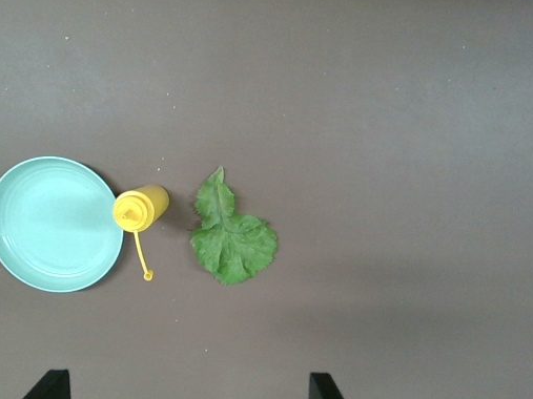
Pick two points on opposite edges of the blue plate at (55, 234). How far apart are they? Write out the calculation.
Real size ≈ 19.9 cm
Edges: (37, 157), (69, 291)
Size in pixels = √((69 − 37)² + (291 − 157)²) = 138 px
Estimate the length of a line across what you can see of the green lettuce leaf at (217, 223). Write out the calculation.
Real size ≈ 14.3 cm
Edges: (196, 197), (257, 271)
Size in pixels = √((257 − 196)² + (271 − 197)²) = 96 px
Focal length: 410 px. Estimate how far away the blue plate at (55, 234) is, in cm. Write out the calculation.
Depth = focal length × real size / size in pixels = 410 × 19.9 / 138 = 59.1 cm
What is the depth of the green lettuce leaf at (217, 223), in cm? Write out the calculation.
Depth = focal length × real size / size in pixels = 410 × 14.3 / 96 = 61.1 cm
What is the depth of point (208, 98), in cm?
56.9
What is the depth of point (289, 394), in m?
0.658
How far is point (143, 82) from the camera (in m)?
0.565
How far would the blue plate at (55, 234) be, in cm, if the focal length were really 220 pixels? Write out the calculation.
Depth = focal length × real size / size in pixels = 220 × 19.9 / 138 = 31.7 cm
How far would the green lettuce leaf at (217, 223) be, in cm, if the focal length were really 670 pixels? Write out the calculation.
Depth = focal length × real size / size in pixels = 670 × 14.3 / 96 = 99.8 cm
